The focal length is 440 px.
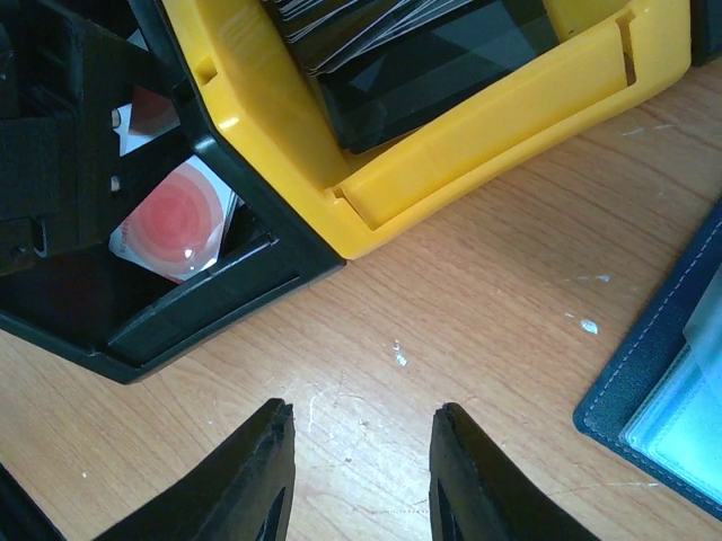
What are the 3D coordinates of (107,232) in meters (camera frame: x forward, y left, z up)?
(0.142, 0.082, 0.012)

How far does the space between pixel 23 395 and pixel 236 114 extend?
254mm

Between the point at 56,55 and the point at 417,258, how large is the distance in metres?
0.133

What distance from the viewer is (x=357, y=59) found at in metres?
0.181

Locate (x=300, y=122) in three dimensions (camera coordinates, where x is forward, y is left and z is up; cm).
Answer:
(15.4, 2.1, 5.1)

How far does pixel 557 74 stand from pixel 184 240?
0.158 meters

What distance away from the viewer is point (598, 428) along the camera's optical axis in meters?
0.155

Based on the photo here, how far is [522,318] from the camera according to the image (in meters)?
0.168

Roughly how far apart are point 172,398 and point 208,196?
10.9cm

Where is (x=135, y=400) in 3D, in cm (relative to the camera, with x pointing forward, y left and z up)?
(23.4, 12.0, -7.1)

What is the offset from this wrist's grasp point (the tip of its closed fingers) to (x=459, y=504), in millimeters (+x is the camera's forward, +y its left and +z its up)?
(-26, -14, -5)

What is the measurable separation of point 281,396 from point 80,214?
0.115 meters

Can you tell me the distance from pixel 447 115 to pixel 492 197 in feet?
0.157

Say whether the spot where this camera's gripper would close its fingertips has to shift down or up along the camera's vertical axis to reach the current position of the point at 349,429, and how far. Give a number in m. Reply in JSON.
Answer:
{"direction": "down", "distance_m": 0.038}

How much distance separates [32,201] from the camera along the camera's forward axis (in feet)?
0.377

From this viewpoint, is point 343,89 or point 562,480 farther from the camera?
point 343,89

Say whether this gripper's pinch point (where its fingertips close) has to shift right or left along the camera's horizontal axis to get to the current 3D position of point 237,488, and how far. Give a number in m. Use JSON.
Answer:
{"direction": "left", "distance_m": 0.018}

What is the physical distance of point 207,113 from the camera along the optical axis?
12.2 cm

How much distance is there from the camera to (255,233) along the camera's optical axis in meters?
0.196

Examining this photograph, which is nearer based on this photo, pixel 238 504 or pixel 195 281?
pixel 238 504

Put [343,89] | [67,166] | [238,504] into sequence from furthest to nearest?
[343,89]
[67,166]
[238,504]

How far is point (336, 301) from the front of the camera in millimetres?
195

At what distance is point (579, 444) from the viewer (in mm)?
160

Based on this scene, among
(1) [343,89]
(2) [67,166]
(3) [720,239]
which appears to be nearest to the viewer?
(2) [67,166]

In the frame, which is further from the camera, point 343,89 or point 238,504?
point 343,89

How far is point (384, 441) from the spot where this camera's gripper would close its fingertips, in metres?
0.100

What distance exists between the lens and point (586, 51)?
123 mm
